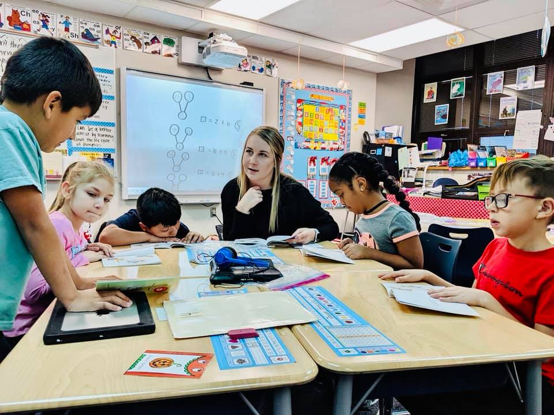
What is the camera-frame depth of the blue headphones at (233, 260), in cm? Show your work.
Opposite edges: (213, 261), (271, 260)
Physical span across the line of sight: about 18.8 cm
Span in pixels = sqrt((271 - 213)^2 + (261 - 260)^2) = 58 px
Focal length: about 380 px
Distance from the camera = focal length * physical span / span in pixels = 380 * 18.8 / 58 = 123.2 cm
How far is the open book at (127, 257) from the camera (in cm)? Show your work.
Opposite edges: (101, 262), (159, 257)
Physical span across the line of sight: about 22.3 cm
Span in pixels = sqrt((159 - 101)^2 + (262 - 257)^2) = 58 px
Distance from the camera = focal length * physical span / span in pixels = 380 * 22.3 / 58 = 146.1 cm
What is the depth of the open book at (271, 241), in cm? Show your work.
Opposite edges: (234, 242), (294, 241)
Physical span across the line of sight: about 27.9 cm
Span in pixels = sqrt((294 - 234)^2 + (242 - 241)^2) = 60 px
Distance from the camera = focal length * physical span / span in pixels = 380 * 27.9 / 60 = 176.7 cm
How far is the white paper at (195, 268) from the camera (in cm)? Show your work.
Opposite edges: (178, 264), (209, 264)
Physical span across the line of sight: about 10.8 cm
Span in pixels = 209 - 178 = 31 px
Distance from the camera = focal length * physical span / span in pixels = 380 * 10.8 / 31 = 132.4 cm
